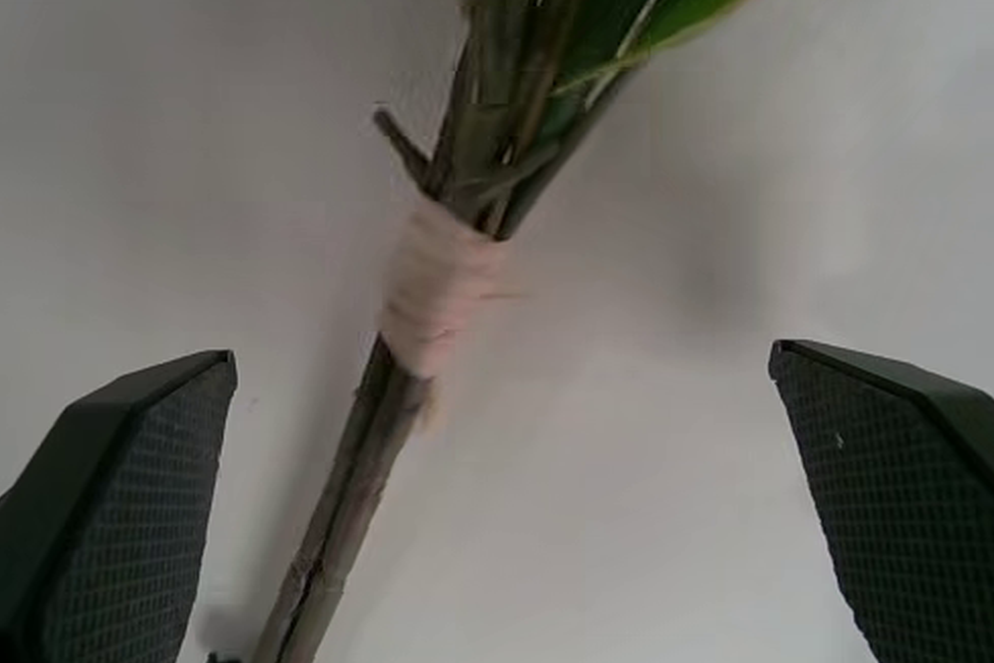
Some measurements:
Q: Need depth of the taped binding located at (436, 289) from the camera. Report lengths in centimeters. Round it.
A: 10 cm.
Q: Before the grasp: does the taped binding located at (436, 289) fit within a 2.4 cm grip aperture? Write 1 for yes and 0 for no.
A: 1
